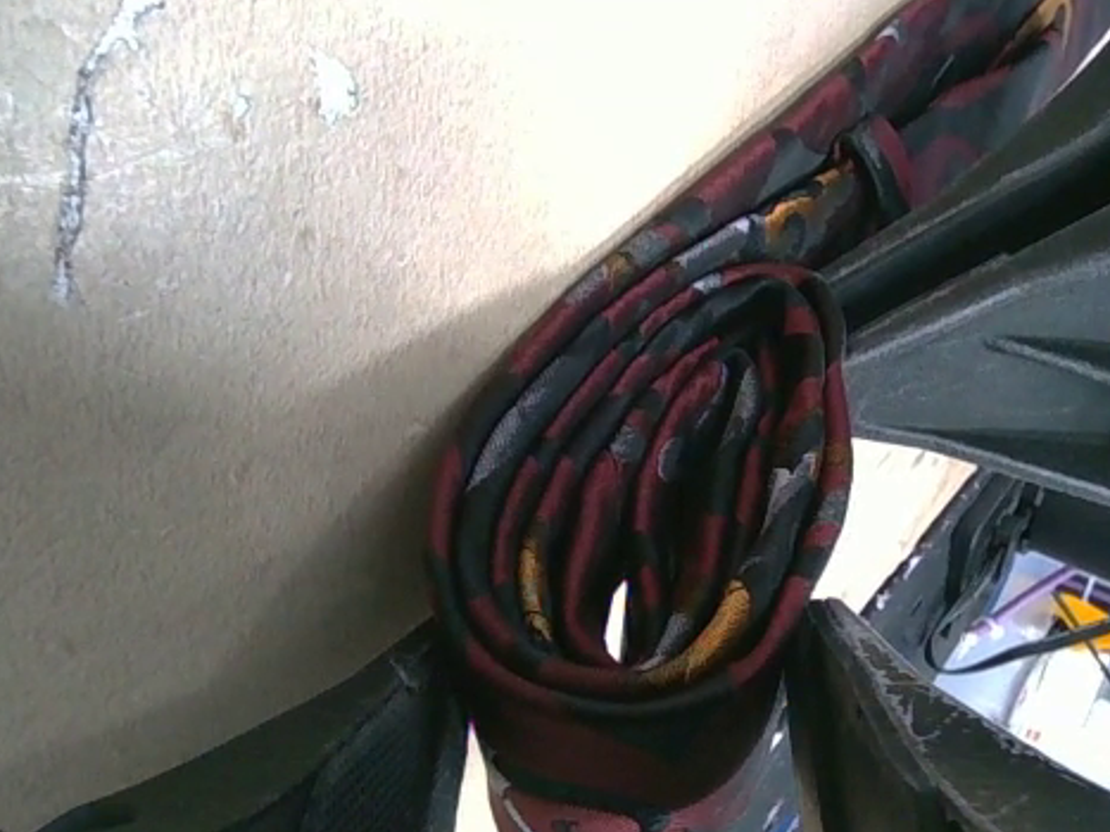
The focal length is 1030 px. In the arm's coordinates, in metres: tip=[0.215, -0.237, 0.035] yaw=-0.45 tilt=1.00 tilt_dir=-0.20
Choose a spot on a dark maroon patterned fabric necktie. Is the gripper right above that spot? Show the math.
Dark maroon patterned fabric necktie: pixel (642, 474)
Spot straight below the gripper: (499, 546)
Gap right in the image ≈ 0.010 m
Gap up in the image ≈ 0.017 m
Image right, in the arm's axes = (cos(yaw), sin(yaw)) = (cos(-0.45), sin(-0.45)) = (0.900, -0.435)
Image up, in the arm's axes = (-sin(yaw), cos(yaw)) = (0.435, 0.900)
Move = gap right × image right + gap up × image up = 0.010 × (0.900, -0.435) + 0.017 × (0.435, 0.900) = (0.016, 0.011) m
New position = tip + move = (0.215, -0.237) + (0.016, 0.011) = (0.231, -0.226) m
Length of the move = √(0.016² + 0.011²) = 0.019 m
Lined up (within 0.02 m)? 0.019 < 0.02, so yes
